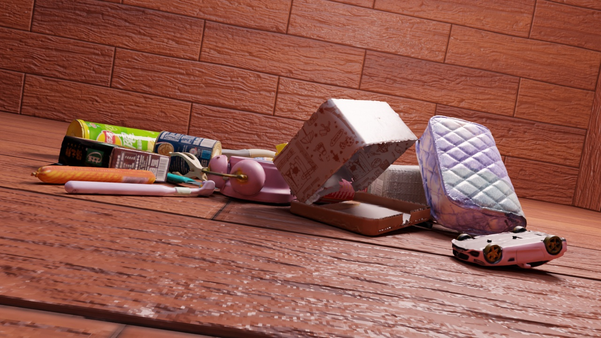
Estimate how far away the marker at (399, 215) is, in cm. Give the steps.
Opposite edges: (359, 217), (430, 216)
Actual span across the line of sight ≈ 10.9 cm
Span in pixels = √((430 − 359)² + (217 − 216)²) = 71 px
Focal length ≈ 430 px
Depth = focal length × actual span / span in pixels = 430 × 10.9 / 71 = 66.0 cm
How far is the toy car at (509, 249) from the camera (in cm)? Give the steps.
Opposite edges: (451, 243), (566, 249)
Actual span across the line of sight ≈ 12.2 cm
Span in pixels = √((566 − 451)² + (249 − 243)²) = 115 px
Depth = focal length × actual span / span in pixels = 430 × 12.2 / 115 = 45.6 cm
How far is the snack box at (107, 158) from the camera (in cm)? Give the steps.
Opposite edges: (60, 149), (167, 169)
Actual span across the line of sight ≈ 15.7 cm
Span in pixels = √((167 − 60)² + (169 − 149)²) = 109 px
Depth = focal length × actual span / span in pixels = 430 × 15.7 / 109 = 61.9 cm
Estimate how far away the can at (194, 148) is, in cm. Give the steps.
Opposite edges: (155, 142), (221, 153)
Actual span across the line of sight ≈ 12.5 cm
Span in pixels = √((221 − 155)² + (153 − 142)²) = 67 px
Depth = focal length × actual span / span in pixels = 430 × 12.5 / 67 = 80.2 cm
